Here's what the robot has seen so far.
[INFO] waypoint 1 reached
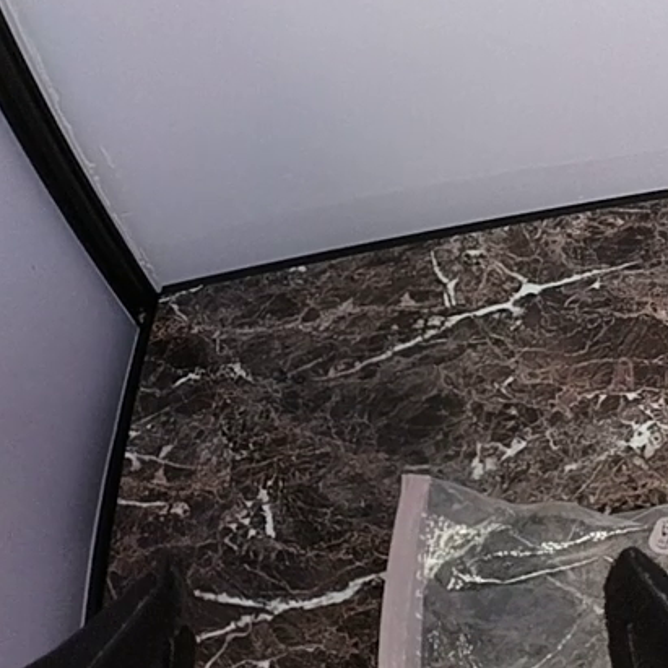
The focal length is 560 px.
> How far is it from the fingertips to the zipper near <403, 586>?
Approximately 20.7 centimetres.
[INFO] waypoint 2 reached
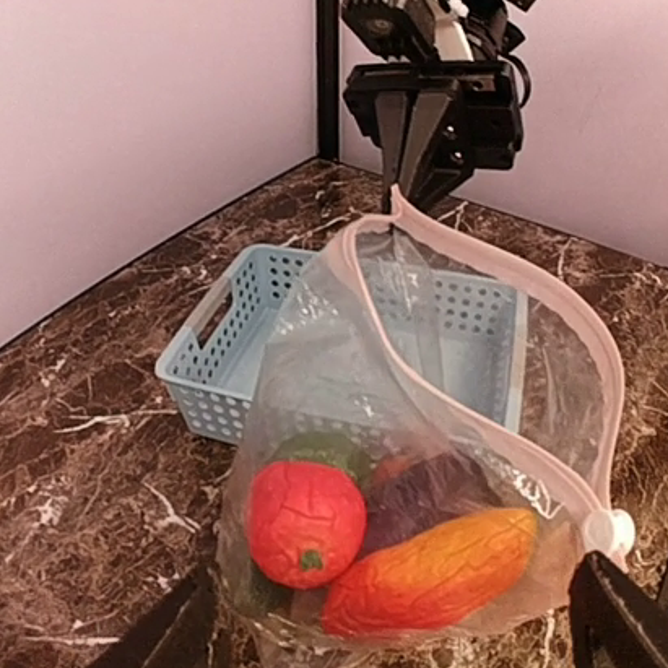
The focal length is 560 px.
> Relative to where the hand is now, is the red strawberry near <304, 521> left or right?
Left.
